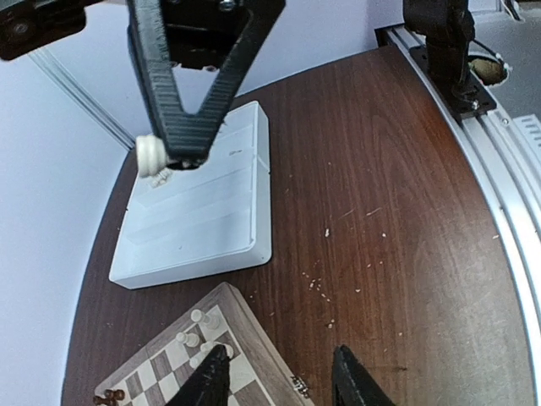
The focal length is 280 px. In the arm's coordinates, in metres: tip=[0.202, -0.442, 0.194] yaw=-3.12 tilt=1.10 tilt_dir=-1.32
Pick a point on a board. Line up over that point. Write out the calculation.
Board: at (153, 375)
Going straight down, the gripper lands at: (362, 374)
Offset right in the image: about -0.237 m
Offset up in the image: about -0.007 m
Image right, in the arm's axes = (cos(yaw), sin(yaw)) = (cos(-3.12), sin(-3.12)) = (-1.000, -0.022)
Image up, in the arm's axes = (-sin(yaw), cos(yaw)) = (0.022, -1.000)
Move = offset right * image right + offset up * image up = -0.237 * (-1.000, -0.022) + (-0.007) * (0.022, -1.000) = (0.237, 0.012) m
Target = tip + move = (0.202, -0.442) + (0.237, 0.012) = (0.439, -0.430) m
Length of the move = sqrt(0.237^2 + 0.012^2) = 0.237 m
Lined up to begin with (within 0.02 m)? 0.237 >= 0.02, so no
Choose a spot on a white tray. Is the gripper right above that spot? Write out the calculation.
White tray: at (198, 224)
Going straight down, the gripper lands at: (362, 374)
Offset right in the image: about -0.210 m
Offset up in the image: about 0.214 m
Image right, in the arm's axes = (cos(yaw), sin(yaw)) = (cos(-3.12), sin(-3.12)) = (-1.000, -0.022)
Image up, in the arm's axes = (-sin(yaw), cos(yaw)) = (0.022, -1.000)
Move = offset right * image right + offset up * image up = -0.210 * (-1.000, -0.022) + 0.214 * (0.022, -1.000) = (0.215, -0.209) m
Target = tip + move = (0.202, -0.442) + (0.215, -0.209) = (0.417, -0.651) m
Length of the move = sqrt(0.215^2 + (-0.209)^2) = 0.300 m
Lined up (within 0.02 m)? 0.300 >= 0.02, so no
